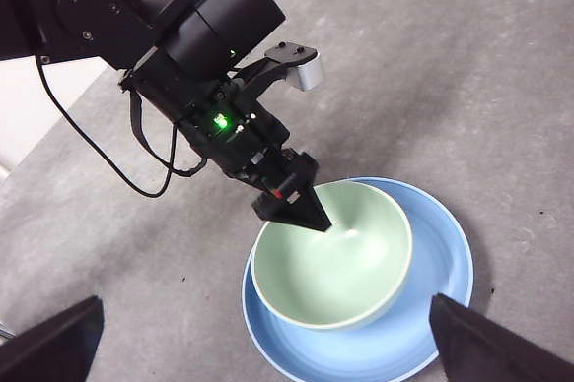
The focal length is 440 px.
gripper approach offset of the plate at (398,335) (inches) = 7.4
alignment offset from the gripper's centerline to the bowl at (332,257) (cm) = right by 6.2; down by 12.8
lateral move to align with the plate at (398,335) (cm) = right by 10.5
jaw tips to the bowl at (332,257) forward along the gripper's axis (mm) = 267
